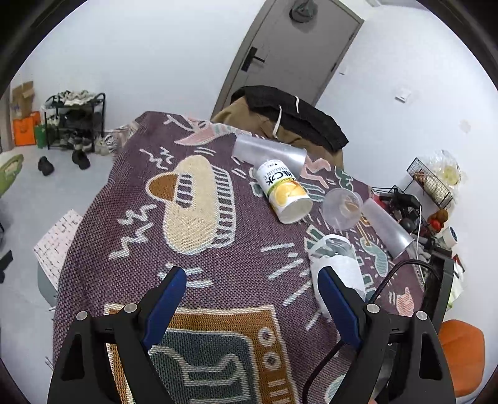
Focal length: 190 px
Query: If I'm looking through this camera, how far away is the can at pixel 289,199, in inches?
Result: 11.2 in.
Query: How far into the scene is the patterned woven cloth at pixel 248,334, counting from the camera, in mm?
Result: 171 mm.
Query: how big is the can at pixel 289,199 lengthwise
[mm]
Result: 120 mm.
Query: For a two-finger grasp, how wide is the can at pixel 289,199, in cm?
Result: 5.6 cm.
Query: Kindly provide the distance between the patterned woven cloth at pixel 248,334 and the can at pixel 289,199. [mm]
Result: 195 mm.
